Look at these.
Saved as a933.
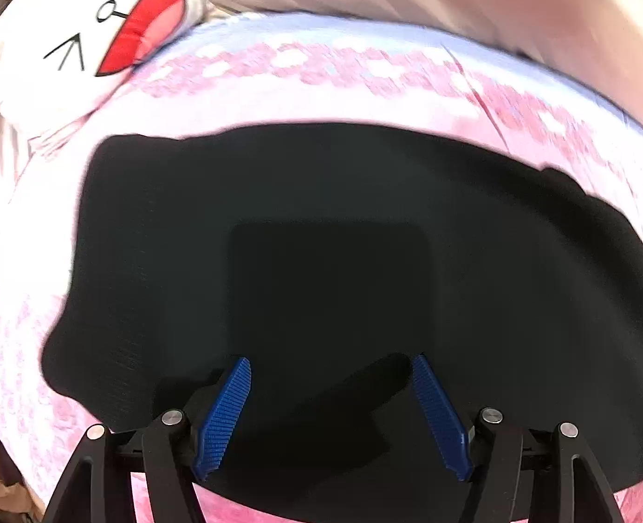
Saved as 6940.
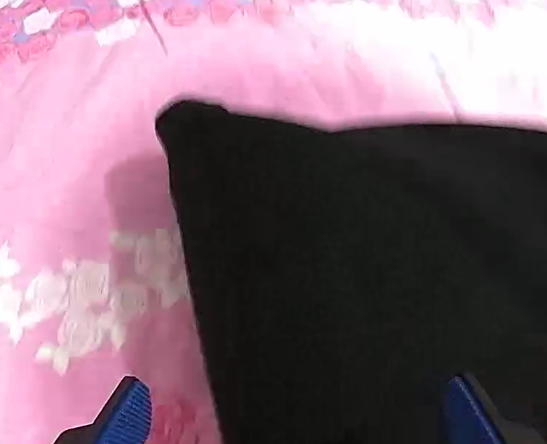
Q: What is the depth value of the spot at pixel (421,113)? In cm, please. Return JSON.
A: {"result_cm": 30.8}
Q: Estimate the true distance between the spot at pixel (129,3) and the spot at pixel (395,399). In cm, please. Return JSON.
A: {"result_cm": 38.2}
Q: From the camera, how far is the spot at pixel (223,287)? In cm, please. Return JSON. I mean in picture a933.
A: {"result_cm": 14.9}
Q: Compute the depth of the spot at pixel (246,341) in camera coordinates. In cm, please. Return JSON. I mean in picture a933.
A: {"result_cm": 14.0}
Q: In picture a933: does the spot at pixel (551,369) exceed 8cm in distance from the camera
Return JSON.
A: {"result": true}
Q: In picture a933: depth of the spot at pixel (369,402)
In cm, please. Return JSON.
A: {"result_cm": 12.9}
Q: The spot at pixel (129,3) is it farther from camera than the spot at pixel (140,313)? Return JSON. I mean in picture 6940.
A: {"result": true}
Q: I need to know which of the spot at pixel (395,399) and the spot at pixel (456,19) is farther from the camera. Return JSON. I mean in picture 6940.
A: {"result": "spot at pixel (456,19)"}
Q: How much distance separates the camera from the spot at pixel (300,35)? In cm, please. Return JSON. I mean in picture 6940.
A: {"result_cm": 34.6}
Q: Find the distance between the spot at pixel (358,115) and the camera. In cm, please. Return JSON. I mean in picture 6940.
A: {"result_cm": 30.5}
